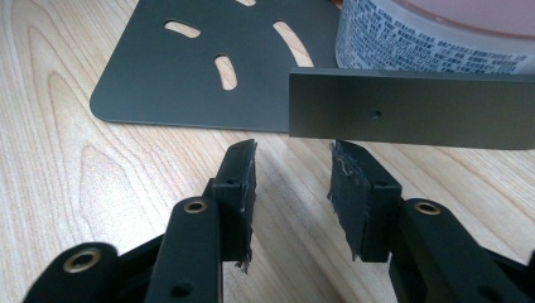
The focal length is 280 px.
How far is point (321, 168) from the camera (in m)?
0.117
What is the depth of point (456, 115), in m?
0.100
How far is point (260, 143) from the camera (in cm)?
12.4
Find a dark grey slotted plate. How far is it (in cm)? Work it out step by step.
Pixel: (158, 86)
Edge pixels: (107, 65), (335, 65)
Size in pixels = 335 - 107 = 228 px
Actual size ≈ 12.3 cm
Distance from the camera = focal length · actual size / size in pixels = 280 · 12.3 / 228 = 15.1 cm
